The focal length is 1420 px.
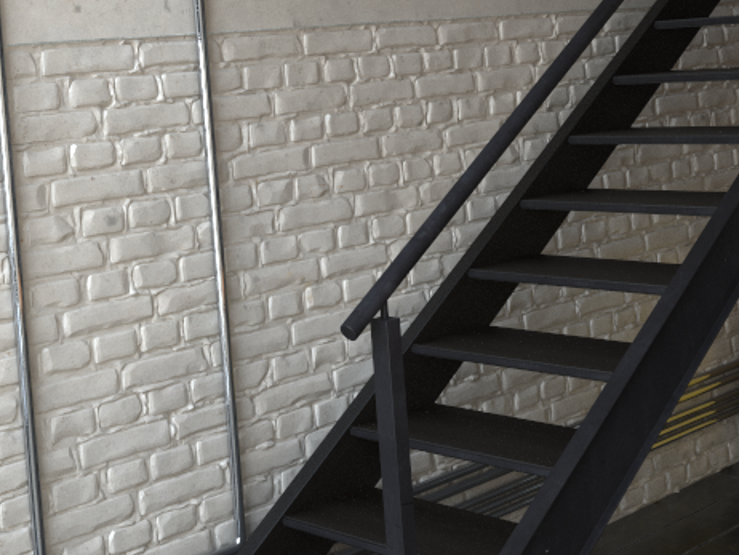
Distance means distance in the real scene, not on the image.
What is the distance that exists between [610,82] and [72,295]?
6.24ft

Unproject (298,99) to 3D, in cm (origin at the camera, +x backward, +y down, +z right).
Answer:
(-380, -48, -19)

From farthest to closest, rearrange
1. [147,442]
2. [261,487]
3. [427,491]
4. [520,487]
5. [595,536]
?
[520,487] → [427,491] → [261,487] → [147,442] → [595,536]

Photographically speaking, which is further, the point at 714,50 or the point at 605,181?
the point at 714,50

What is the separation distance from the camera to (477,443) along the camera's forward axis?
347 centimetres

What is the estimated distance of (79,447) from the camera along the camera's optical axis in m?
3.42

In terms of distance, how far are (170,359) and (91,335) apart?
237 mm

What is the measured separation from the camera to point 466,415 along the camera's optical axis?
12.3 ft

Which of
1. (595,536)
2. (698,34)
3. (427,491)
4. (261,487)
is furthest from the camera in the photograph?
(698,34)

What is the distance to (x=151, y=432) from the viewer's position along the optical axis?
140 inches

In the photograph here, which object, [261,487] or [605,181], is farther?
[605,181]

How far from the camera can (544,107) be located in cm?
453

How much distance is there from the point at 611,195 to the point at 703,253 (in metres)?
0.57

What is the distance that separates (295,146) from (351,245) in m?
0.34

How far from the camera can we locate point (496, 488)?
14.5ft

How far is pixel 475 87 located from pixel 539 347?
0.98 meters

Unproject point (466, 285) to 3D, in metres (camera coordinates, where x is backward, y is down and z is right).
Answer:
(-3.99, 0.02, 0.27)

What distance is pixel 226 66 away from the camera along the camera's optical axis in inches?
143

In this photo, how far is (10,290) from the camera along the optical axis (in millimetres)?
3251

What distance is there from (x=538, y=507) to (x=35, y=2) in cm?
160

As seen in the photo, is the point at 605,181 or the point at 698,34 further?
the point at 698,34

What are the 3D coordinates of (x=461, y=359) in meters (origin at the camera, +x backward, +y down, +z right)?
(-3.72, 0.21, 0.24)

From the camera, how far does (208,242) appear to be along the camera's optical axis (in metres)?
3.63
